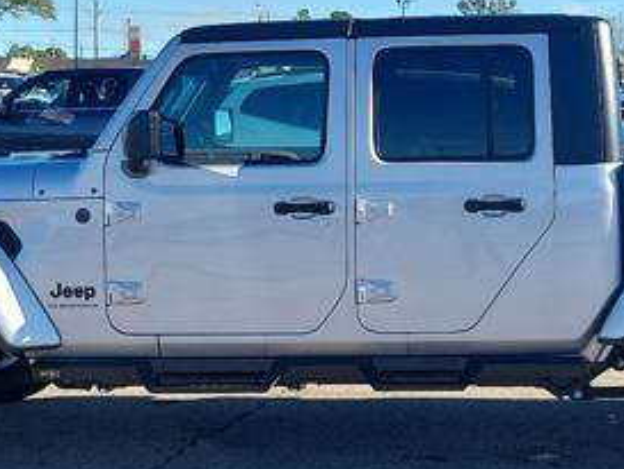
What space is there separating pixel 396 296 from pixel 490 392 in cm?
208

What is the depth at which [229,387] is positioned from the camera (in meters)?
5.74

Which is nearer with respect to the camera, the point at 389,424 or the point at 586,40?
the point at 586,40

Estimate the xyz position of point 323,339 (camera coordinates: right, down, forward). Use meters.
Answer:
(0.05, 0.45, 5.64)

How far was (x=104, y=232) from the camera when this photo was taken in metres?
5.73

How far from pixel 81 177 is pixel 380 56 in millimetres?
1403

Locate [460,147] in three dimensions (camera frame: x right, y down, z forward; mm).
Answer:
(643, -376, 5620)

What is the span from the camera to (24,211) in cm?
580

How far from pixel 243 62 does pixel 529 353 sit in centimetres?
178

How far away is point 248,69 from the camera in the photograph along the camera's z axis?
5.79 meters

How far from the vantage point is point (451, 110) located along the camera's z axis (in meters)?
5.65

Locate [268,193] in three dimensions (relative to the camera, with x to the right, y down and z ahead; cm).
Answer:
(-18, -18, 562)

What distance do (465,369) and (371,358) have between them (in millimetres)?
405

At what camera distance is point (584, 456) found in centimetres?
613

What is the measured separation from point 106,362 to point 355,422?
1.61 meters

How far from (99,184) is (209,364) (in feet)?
3.00

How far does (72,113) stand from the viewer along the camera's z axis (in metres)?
17.4

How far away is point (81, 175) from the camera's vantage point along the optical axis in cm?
577

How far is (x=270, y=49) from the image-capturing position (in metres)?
5.75

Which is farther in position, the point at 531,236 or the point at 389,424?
the point at 389,424
